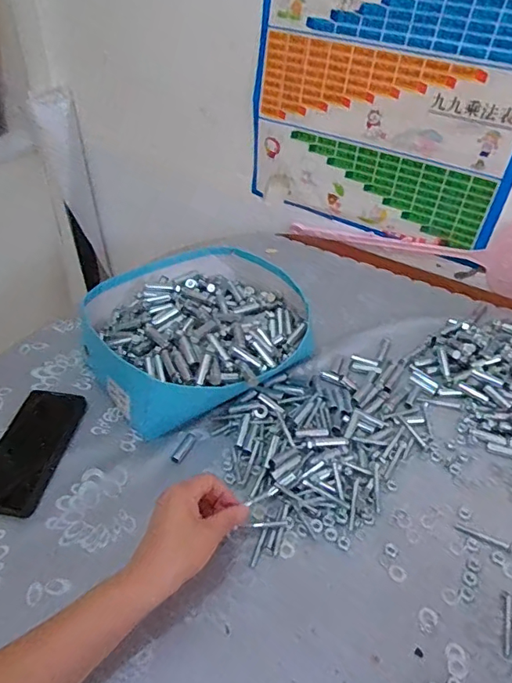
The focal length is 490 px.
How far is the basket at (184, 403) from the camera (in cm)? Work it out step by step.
Edges: (97, 381), (290, 278)
Physical span: about 30.5 cm
Apparent span = sqrt((290 - 97)^2 + (381 - 278)^2) = 219 px
Distance from the camera = focal length * physical span / apparent span = 490 * 30.5 / 219 = 68.2 cm
